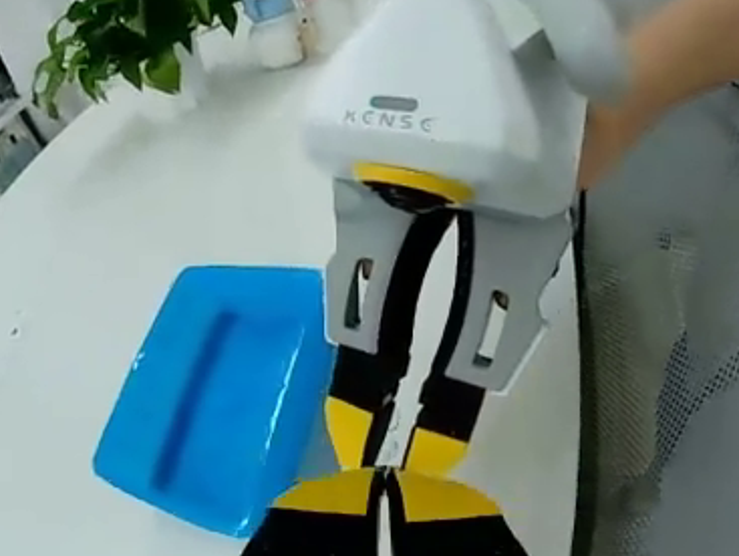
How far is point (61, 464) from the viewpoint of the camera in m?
0.265

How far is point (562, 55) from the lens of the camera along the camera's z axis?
2.55 inches

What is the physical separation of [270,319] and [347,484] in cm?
22.3

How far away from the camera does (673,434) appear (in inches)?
7.22

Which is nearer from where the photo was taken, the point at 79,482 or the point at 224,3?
the point at 79,482

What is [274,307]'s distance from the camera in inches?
11.78

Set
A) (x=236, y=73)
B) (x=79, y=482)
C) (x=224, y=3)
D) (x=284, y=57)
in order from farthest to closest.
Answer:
(x=236, y=73) > (x=284, y=57) > (x=224, y=3) > (x=79, y=482)

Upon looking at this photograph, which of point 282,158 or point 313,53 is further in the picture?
point 313,53

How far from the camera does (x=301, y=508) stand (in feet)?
0.266

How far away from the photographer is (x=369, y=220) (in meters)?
0.148

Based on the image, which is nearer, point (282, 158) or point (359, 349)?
point (359, 349)

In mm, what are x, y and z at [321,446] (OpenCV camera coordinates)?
(-30, 104, 247)

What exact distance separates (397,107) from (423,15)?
2.2cm

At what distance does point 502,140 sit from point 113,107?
1078 mm

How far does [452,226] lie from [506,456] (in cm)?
18.7

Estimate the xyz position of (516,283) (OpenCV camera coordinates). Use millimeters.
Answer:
(48, 2, 133)

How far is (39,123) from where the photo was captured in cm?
243.3

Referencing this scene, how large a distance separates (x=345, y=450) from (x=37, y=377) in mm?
380

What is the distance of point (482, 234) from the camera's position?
0.135 meters

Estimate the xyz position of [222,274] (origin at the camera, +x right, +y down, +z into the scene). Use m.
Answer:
(-0.105, -0.002, 0.291)

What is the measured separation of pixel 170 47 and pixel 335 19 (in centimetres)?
26.6

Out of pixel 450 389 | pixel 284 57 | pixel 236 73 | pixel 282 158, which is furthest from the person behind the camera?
pixel 236 73

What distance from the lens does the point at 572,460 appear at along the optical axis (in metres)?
0.205
